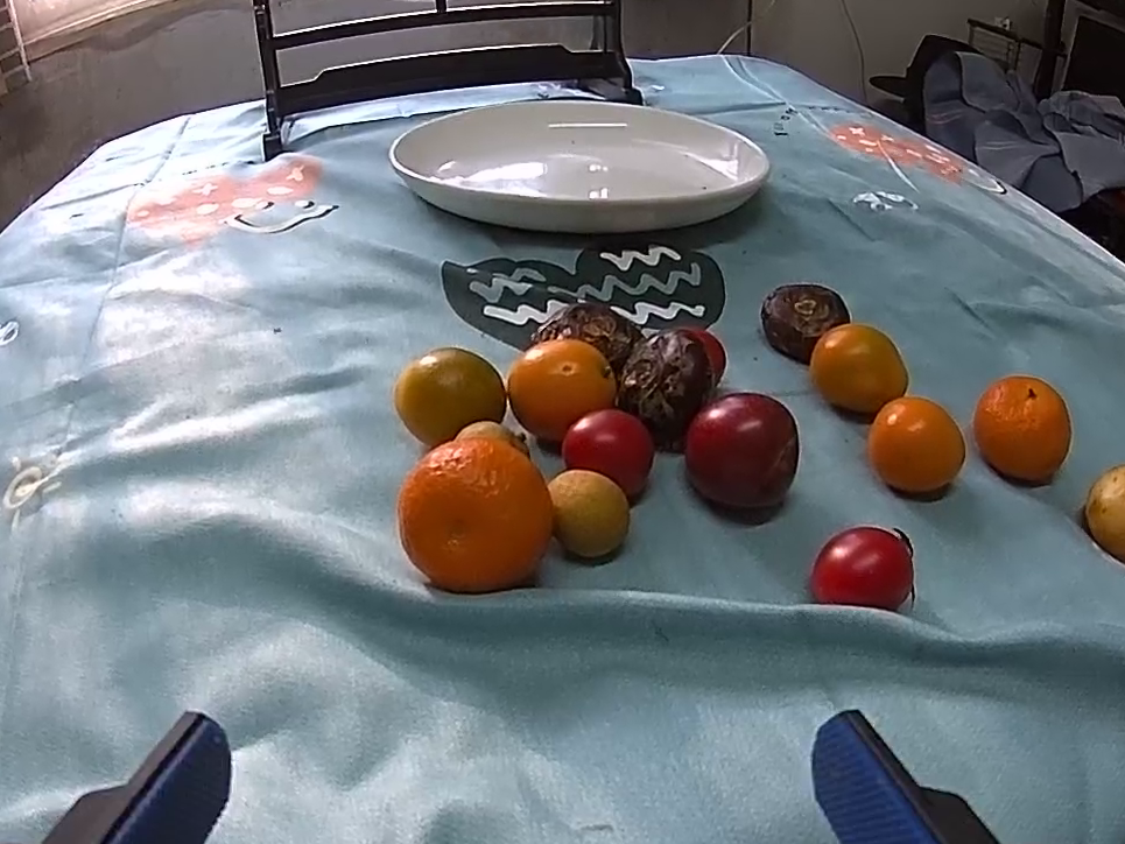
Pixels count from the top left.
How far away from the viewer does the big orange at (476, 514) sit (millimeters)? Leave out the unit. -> 198
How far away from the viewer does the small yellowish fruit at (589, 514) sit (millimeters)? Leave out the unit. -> 218
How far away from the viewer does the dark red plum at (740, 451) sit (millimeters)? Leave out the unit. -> 221
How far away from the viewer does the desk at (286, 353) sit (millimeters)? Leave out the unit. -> 320
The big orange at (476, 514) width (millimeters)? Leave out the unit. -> 45
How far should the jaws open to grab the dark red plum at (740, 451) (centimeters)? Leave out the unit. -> 3.9
